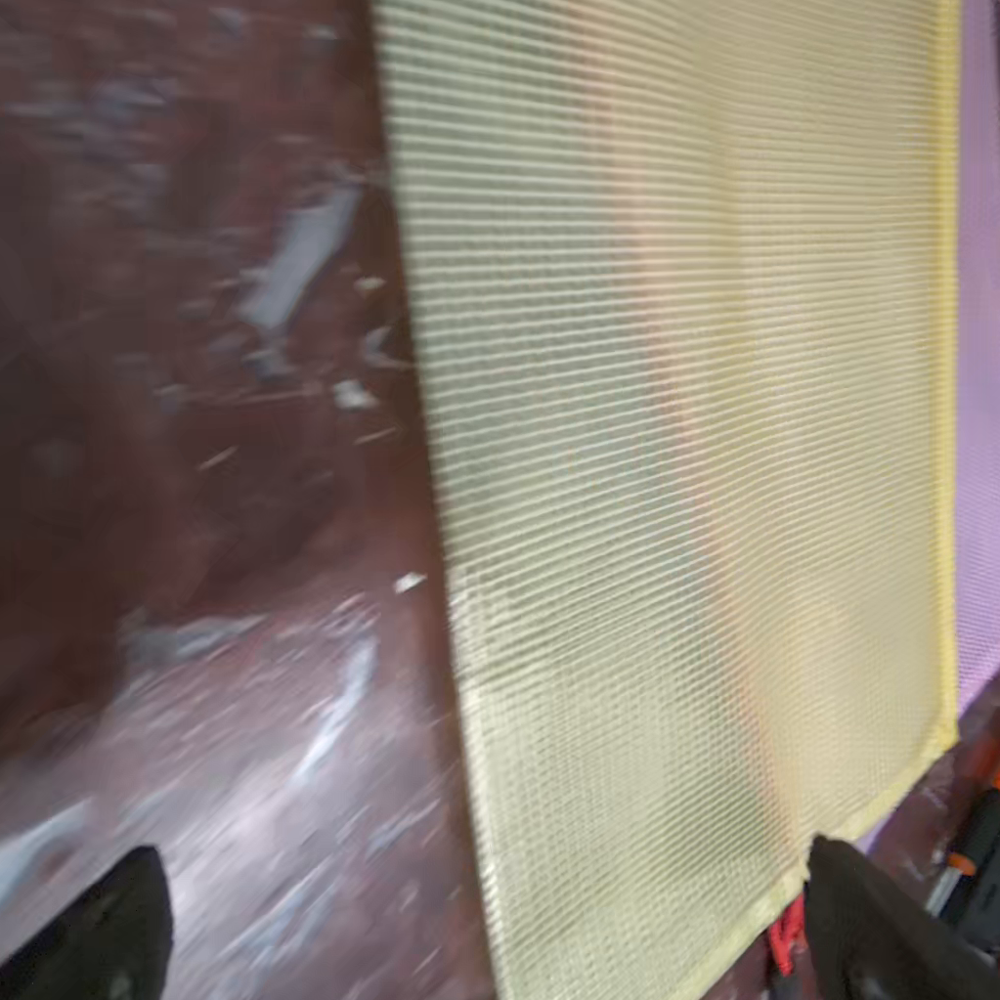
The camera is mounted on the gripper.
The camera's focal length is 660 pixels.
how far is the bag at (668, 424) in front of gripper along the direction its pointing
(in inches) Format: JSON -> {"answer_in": 4.4}
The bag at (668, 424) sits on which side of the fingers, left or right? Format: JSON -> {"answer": "right"}
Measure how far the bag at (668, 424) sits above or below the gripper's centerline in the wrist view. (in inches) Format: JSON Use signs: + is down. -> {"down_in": -0.8}
